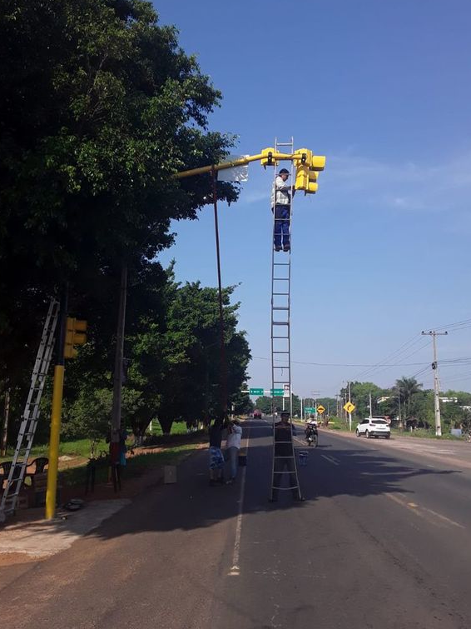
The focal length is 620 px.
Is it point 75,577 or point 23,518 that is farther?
point 23,518

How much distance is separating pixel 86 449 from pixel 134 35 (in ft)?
131

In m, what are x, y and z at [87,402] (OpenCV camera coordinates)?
(-8.19, 4.89, 34.53)

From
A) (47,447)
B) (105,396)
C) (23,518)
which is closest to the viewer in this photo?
(23,518)

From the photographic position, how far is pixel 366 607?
6053 mm

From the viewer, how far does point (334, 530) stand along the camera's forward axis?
10042mm

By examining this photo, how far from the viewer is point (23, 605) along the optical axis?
6.30 meters

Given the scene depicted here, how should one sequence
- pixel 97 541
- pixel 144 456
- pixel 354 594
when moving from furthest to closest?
pixel 144 456 > pixel 97 541 > pixel 354 594

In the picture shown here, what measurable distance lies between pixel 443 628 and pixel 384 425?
50297 mm

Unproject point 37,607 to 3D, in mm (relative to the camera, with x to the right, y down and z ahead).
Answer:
(-1969, 2905, 6195)

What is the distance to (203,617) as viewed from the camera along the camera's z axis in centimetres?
578

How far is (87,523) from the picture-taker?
36.3ft

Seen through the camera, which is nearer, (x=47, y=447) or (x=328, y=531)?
(x=328, y=531)

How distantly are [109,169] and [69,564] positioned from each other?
5.68 m

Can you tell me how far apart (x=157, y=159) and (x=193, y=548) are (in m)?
6.02

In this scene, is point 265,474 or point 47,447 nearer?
point 265,474

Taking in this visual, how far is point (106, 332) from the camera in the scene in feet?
58.4

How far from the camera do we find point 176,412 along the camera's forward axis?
44.0m

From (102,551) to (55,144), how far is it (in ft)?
19.6

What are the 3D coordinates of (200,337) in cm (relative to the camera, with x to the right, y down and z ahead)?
(-247, 162, 4340)

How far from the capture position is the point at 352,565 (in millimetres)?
7766

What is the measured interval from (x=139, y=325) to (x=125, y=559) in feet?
37.5

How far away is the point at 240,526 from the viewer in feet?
34.0
